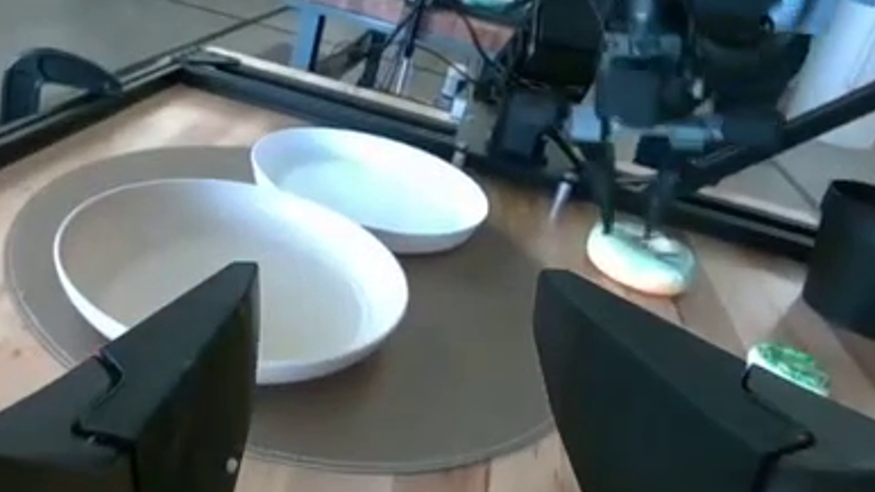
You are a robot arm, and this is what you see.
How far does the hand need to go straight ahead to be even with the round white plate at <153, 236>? 12.6 in
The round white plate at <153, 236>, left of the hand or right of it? Left
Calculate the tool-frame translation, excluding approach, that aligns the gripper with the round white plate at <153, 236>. Left by 5.2 in; down by 5.4 in
